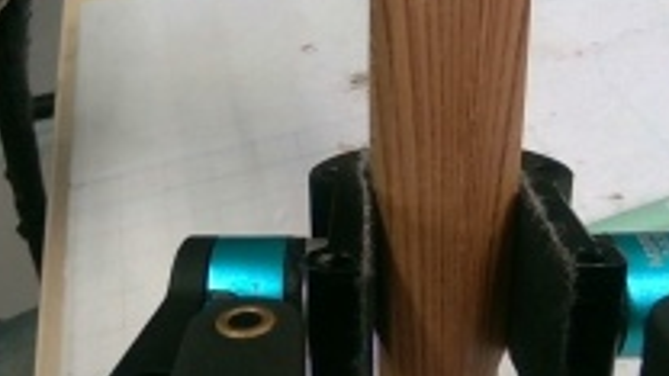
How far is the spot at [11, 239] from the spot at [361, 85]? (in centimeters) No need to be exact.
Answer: 102 centimeters
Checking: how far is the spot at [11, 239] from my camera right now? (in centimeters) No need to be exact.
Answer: 124 centimeters
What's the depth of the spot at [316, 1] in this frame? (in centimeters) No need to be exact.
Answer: 48 centimeters
